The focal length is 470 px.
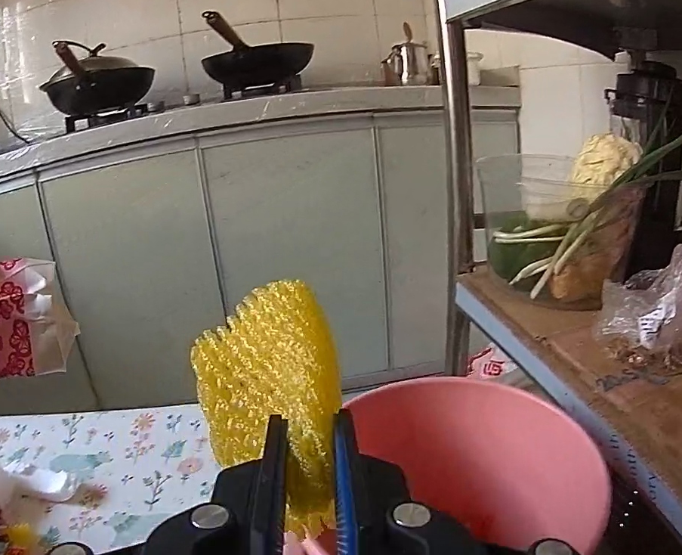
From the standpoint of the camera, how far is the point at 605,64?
28.45 inches

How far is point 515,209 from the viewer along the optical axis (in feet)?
1.645

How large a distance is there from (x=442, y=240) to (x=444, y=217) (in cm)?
5.9

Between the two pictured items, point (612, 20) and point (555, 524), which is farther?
point (612, 20)

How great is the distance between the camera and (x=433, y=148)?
1053 mm

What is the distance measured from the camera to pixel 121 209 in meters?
0.957

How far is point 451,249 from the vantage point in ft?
2.106

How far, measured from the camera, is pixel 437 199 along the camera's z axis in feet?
3.598

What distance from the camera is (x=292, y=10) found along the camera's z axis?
1383 millimetres

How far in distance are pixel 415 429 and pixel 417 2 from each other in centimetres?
155.1

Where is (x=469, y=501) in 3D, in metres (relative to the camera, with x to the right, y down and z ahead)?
(0.128, 0.214, 0.403)

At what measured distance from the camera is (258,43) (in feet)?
4.594

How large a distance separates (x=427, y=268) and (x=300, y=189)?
1.220 ft

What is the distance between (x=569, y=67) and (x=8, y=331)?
1.035 metres

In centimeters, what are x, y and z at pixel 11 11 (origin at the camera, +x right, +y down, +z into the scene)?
(-114.2, -98.1, 114.6)

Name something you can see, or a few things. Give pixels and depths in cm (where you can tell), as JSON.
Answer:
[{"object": "plastic bag", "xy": [668, 300], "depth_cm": 30.9}, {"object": "pink bin", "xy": [487, 474], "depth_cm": 38.5}, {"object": "yellow foam fruit net", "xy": [264, 372]}, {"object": "floral-cloth table", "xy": [154, 457], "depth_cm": 36.5}]

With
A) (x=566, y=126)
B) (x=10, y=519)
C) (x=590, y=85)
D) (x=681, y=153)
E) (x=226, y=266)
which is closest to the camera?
(x=10, y=519)

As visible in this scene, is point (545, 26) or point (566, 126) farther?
point (566, 126)
